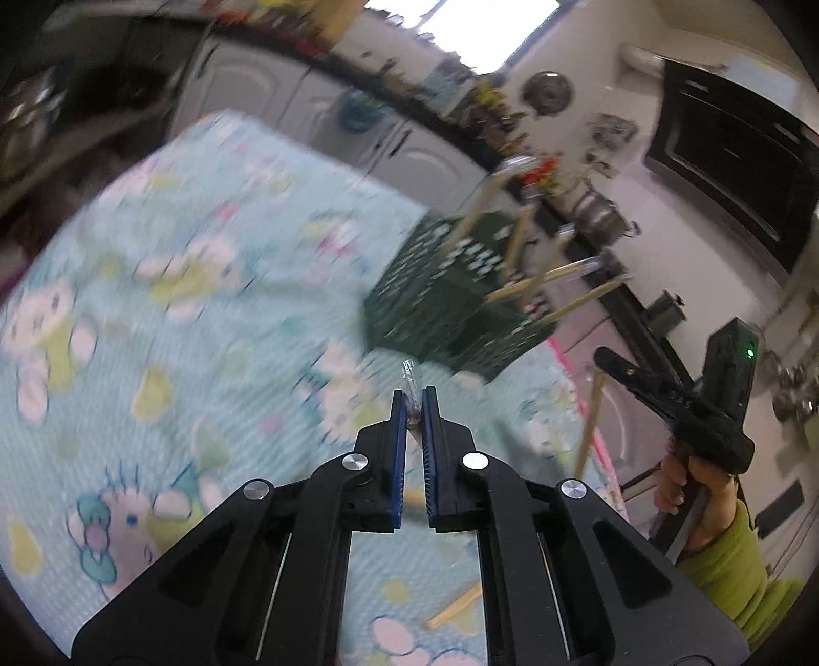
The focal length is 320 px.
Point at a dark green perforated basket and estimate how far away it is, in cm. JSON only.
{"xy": [425, 311], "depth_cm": 27.3}
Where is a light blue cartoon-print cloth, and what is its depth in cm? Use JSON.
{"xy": [183, 350], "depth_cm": 17.6}
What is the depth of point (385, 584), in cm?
15.3
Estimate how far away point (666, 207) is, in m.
0.974
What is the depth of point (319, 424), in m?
0.211
